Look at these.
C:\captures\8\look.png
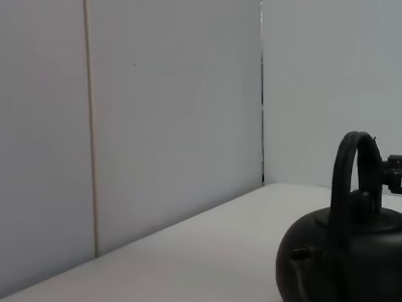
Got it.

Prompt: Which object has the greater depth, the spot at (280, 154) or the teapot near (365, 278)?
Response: I think the spot at (280, 154).

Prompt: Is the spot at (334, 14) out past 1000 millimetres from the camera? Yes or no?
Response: No.

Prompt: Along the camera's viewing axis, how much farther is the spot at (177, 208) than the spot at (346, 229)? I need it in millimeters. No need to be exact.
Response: Looks like 353 millimetres.

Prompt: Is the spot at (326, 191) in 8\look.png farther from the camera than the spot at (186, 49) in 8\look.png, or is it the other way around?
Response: It would be the spot at (326, 191) in 8\look.png.

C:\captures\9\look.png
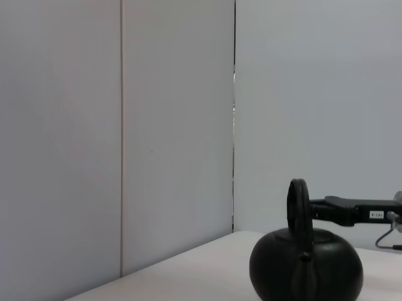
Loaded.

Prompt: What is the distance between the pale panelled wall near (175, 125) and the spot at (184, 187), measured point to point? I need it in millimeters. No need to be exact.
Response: About 132 millimetres, straight-line.

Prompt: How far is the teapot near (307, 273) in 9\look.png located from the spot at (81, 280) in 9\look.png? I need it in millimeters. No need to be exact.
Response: I get 343 millimetres.

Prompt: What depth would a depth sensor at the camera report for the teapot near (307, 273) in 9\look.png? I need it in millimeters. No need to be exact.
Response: The depth is 420 millimetres.

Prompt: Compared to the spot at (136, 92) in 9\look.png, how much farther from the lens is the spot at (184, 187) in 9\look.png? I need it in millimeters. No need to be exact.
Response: About 126 millimetres further away.

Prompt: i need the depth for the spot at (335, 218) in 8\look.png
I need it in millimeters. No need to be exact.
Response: About 429 millimetres from the camera.

